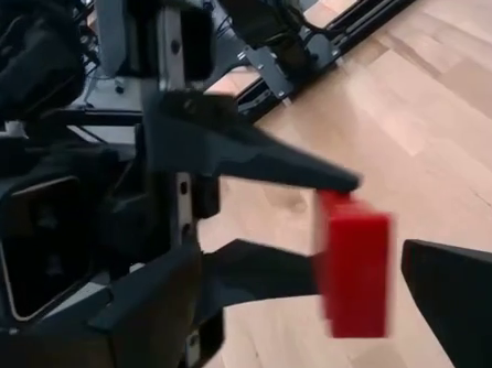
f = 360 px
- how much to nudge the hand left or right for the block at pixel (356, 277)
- 1.3 centimetres right
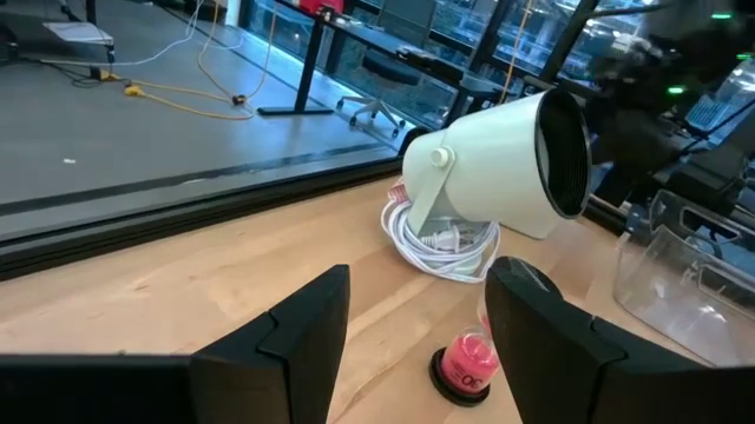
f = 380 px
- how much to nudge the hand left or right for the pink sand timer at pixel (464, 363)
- 4.6 centimetres right
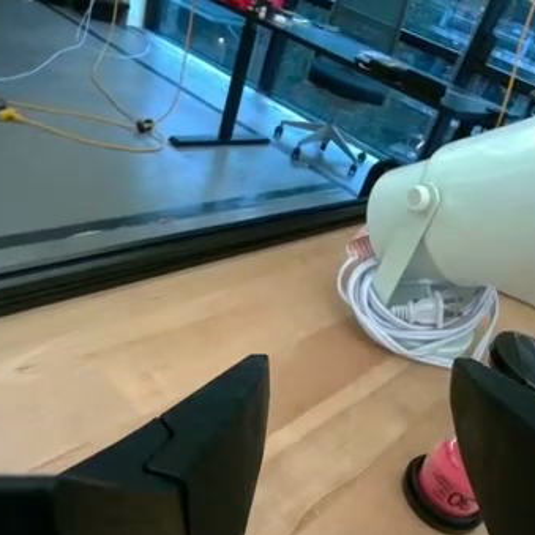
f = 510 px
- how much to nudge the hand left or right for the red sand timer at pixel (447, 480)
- 5.9 centimetres right
